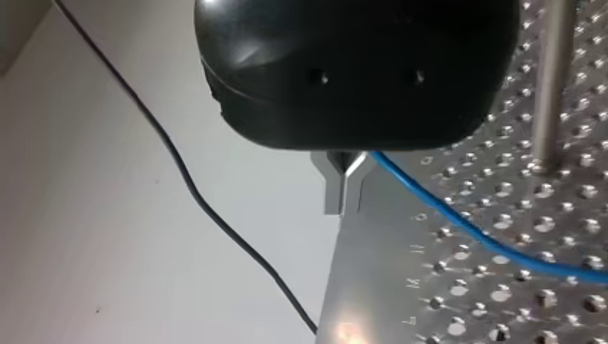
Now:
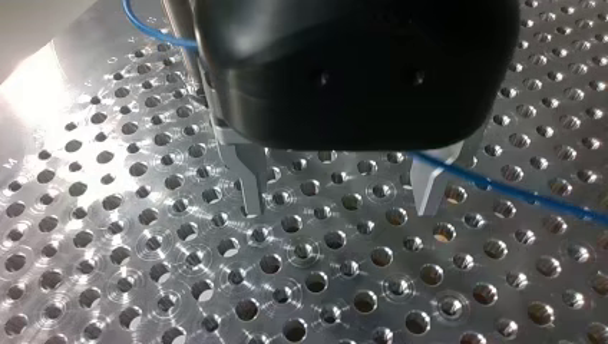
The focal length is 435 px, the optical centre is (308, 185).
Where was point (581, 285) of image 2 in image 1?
out of view
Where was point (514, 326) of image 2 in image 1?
out of view
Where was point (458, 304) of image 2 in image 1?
out of view
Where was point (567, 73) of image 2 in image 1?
out of view
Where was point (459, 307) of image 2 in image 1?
out of view
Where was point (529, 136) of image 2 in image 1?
out of view
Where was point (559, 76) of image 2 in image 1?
out of view
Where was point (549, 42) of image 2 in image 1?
out of view
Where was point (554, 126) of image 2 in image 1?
out of view
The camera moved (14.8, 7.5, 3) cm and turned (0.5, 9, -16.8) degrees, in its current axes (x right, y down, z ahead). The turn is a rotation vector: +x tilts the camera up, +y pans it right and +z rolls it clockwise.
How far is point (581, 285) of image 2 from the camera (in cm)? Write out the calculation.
Same point in image 1: out of view, so can't triangulate
Estimated depth ≈ 16.4 cm
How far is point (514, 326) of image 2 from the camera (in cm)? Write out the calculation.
Same point in image 1: out of view, so can't triangulate
Estimated depth ≈ 15.7 cm
